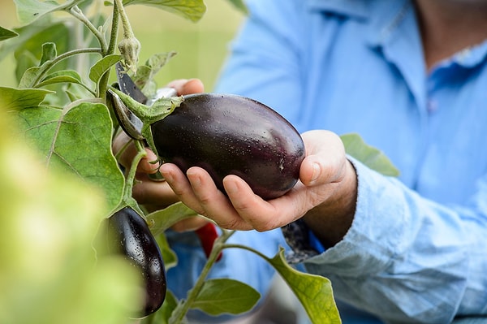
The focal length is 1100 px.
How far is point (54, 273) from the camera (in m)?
0.599
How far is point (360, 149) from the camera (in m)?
1.394
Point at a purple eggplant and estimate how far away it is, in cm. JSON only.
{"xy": [232, 142], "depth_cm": 101.3}
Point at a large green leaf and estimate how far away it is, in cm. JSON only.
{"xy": [76, 143], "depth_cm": 98.8}
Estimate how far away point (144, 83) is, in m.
1.152
